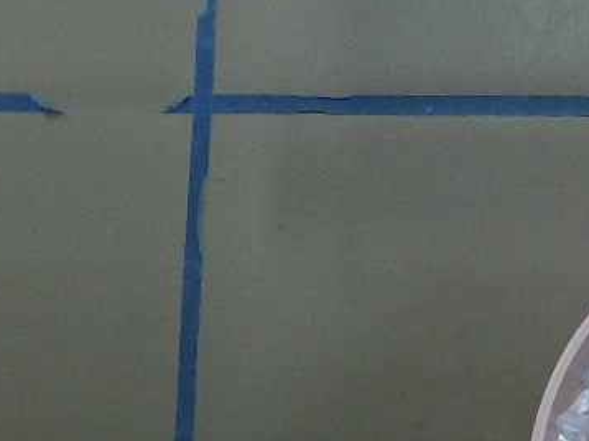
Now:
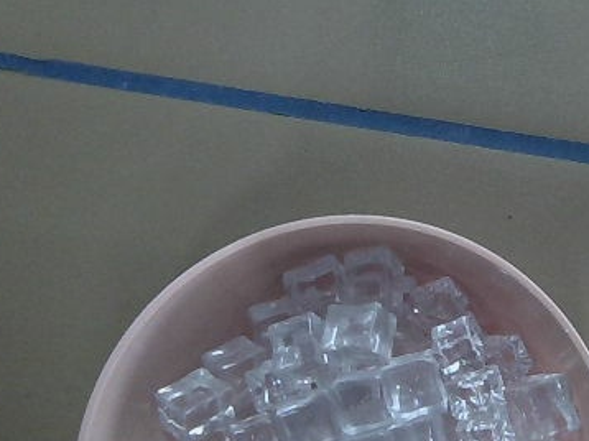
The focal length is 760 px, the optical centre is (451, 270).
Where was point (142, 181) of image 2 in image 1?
[462, 205]
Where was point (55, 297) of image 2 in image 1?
[392, 334]
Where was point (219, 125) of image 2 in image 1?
[533, 137]
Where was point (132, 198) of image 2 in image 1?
[455, 223]
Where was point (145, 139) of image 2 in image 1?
[459, 161]
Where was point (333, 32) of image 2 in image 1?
out of view
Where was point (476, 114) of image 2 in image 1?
out of view
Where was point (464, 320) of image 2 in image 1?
out of view
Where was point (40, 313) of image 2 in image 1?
[380, 352]
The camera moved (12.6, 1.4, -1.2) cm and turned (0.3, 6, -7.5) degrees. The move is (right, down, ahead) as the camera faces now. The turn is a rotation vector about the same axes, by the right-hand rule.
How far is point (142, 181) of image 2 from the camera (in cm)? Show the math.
In image 1: (462, 205)
Lens distortion: small
With the camera's turn undone = (462, 205) rotated by (-0.3, -6, 7.5) degrees = (391, 206)
Parallax in x = 391 - 142 = 249 px
Pixels from centre = 391 - 451 = -60 px
Depth = (focal length * move right - pixels from centre * move ahead) / parallax = (760 * 12.6 - (-60) * (-1.2)) / 249 = (9576 - 72) / 249 = 9504 / 249 = 38.2 cm
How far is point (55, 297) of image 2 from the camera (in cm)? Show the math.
In image 1: (392, 334)
Lens distortion: small
With the camera's turn undone = (392, 334) rotated by (-0.3, -6, 7.5) degrees = (303, 325)
Parallax in x = 303 - 55 = 248 px
Pixels from centre = 303 - 451 = -148 px
Depth = (focal length * move right - pixels from centre * move ahead) / parallax = (760 * 12.6 - (-148) * (-1.2)) / 248 = (9576 - 177.6) / 248 = 9398.4 / 248 = 37.9 cm
